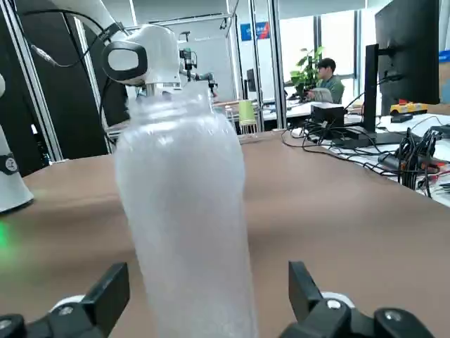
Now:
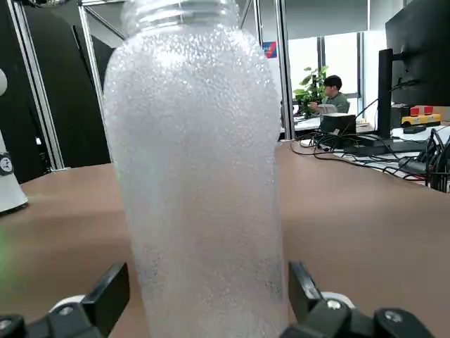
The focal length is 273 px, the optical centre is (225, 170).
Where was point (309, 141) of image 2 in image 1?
[300, 131]
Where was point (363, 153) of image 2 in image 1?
[348, 145]
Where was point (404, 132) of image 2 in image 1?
[391, 121]
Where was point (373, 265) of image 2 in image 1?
[339, 259]
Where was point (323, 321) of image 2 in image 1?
on the gripper
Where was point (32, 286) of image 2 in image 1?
[50, 280]
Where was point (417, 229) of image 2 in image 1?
[382, 225]
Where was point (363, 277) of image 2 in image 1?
[329, 270]
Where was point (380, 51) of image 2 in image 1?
[367, 46]
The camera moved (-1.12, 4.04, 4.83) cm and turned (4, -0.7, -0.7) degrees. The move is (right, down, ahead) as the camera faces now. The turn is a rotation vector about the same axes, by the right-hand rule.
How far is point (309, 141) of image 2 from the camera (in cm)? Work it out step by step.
In image 1: (300, 131)
Lens distortion: small
Corrected for the turn = (300, 131) rotated by (-4, 0.7, 0.7) degrees = (303, 151)
Disparity in y = 151 - 141 = 10 px
Pixels from centre = 151 - 170 = -19 px
Depth = (focal length * move down - pixels from centre * move ahead) / disparity = (273 * 4.04 - (-19) * 4.83) / 10 = (1102.92 - (-91.77)) / 10 = 1194.69 / 10 = 119.5 cm
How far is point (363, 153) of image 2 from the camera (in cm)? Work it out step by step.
In image 1: (348, 145)
Lens distortion: small
Corrected for the turn = (348, 145) rotated by (-4, 0.7, 0.7) degrees = (352, 166)
Disparity in y = 166 - 153 = 13 px
Pixels from centre = 166 - 170 = -4 px
Depth = (focal length * move down - pixels from centre * move ahead) / disparity = (273 * 4.04 - (-4) * 4.83) / 13 = (1102.92 - (-19.32)) / 13 = 1122.24 / 13 = 86.3 cm
